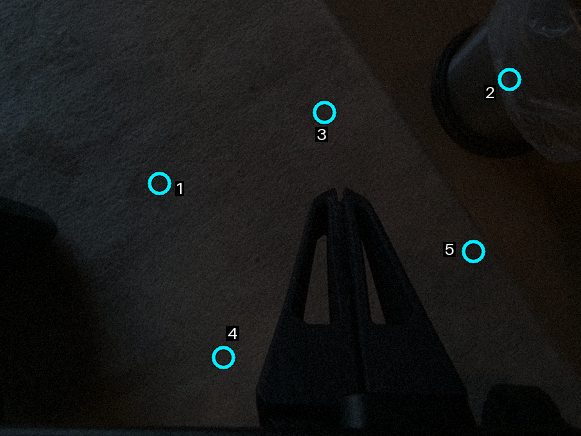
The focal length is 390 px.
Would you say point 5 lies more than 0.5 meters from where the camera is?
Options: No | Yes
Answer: Yes
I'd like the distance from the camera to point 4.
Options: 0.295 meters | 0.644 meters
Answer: 0.644 meters
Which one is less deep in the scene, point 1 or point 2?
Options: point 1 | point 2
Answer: point 2
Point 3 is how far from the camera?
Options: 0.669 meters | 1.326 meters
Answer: 0.669 meters
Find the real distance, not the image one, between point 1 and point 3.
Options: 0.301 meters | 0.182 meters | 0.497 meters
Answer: 0.301 meters
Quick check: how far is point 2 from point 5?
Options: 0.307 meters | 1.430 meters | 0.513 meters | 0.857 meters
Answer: 0.307 meters
